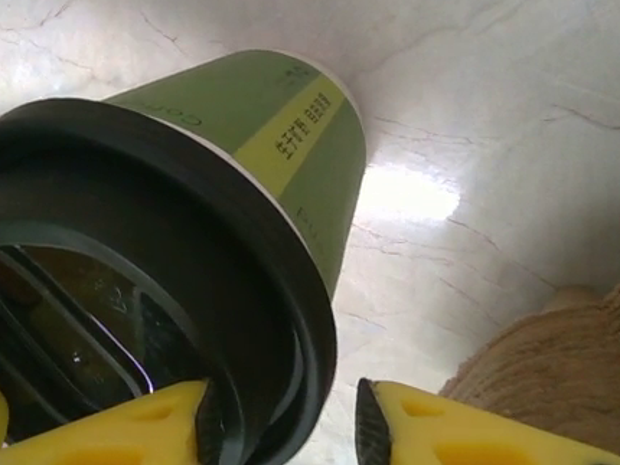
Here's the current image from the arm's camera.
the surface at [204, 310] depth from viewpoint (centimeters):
8.6
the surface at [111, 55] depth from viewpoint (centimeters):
20.3
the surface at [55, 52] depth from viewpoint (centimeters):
21.0
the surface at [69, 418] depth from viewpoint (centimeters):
12.0
